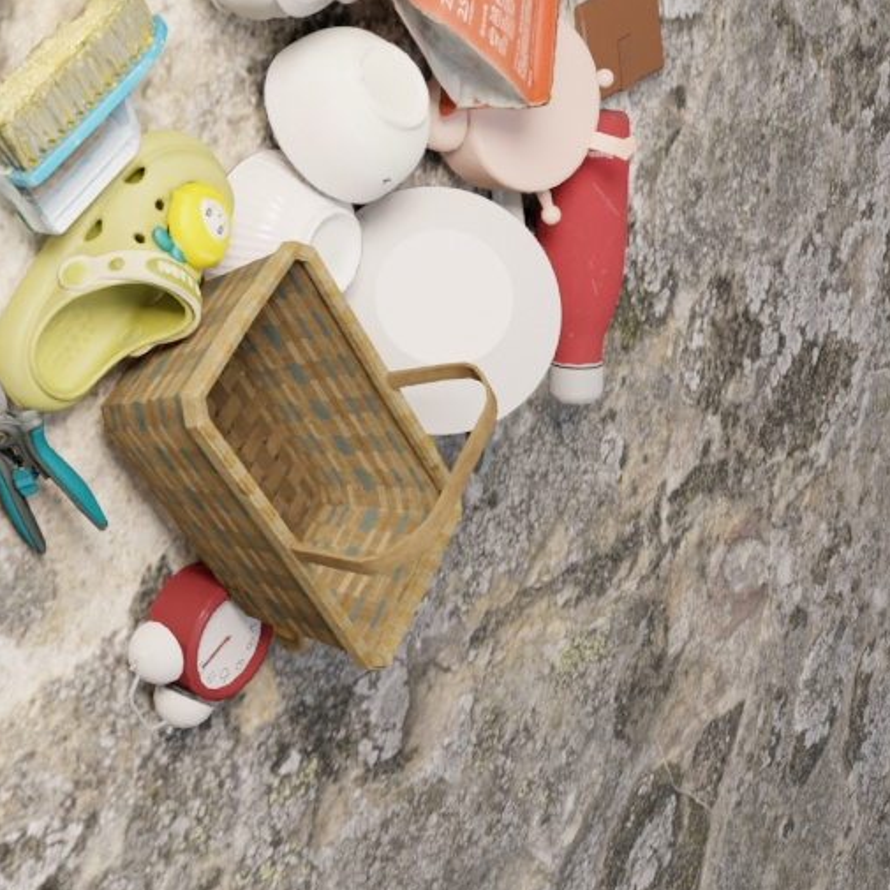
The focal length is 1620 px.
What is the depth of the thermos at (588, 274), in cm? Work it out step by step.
Edges: (602, 108), (586, 404)
Actual size across the line of sight ~ 23.9 cm
Size in the image = sqrt((602 - 586)**2 + (404 - 108)**2) = 296 px
Distance = focal length * actual size / size in the image = 1620 * 23.9 / 296 = 130.8 cm
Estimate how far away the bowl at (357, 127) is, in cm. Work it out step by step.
Edges: (348, 27), (348, 204)
Actual size across the line of sight ~ 11.2 cm
Size in the image = 204 - 27 = 177 px
Distance = focal length * actual size / size in the image = 1620 * 11.2 / 177 = 102.5 cm
